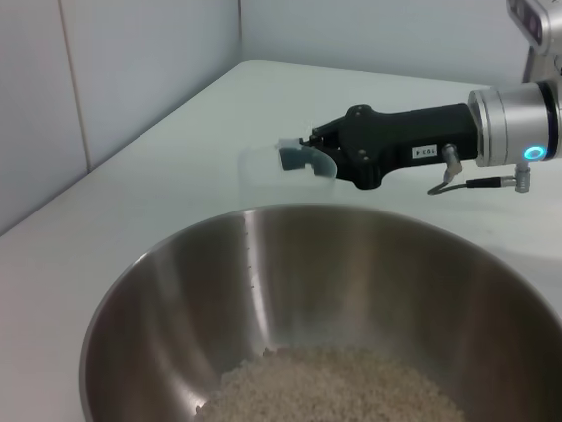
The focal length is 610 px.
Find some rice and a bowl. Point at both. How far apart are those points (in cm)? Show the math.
Rice: at (318, 384), depth ≈ 36.1 cm
Bowl: at (252, 281), depth ≈ 38.3 cm
Gap in the image plane ≈ 6.9 cm
Depth gap = 38.3 − 36.1 = 2.2 cm
Total distance = √(gap in the image plane² + depth gap²) = √(6.9² + 2.2²) = 7.2 cm
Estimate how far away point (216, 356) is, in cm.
36.7
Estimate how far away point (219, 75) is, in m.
0.866
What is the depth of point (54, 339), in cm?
40.8
